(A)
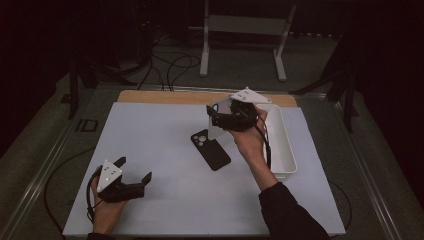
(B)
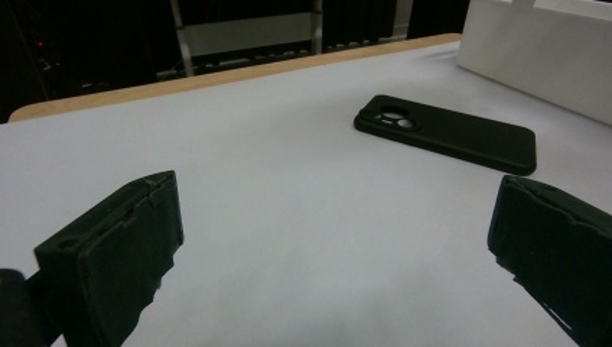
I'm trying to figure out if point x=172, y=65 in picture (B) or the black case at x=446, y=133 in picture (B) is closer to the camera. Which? The black case at x=446, y=133 in picture (B).
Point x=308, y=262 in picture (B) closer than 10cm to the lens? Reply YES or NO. NO.
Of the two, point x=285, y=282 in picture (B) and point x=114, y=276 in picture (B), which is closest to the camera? Point x=114, y=276 in picture (B).
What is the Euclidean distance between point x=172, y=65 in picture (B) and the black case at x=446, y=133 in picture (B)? 182.7cm.
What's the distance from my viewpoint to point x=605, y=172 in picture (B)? 26.8cm.
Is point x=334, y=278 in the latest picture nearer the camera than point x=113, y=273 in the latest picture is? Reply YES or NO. NO.
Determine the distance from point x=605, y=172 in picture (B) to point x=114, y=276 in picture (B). 36.1cm.
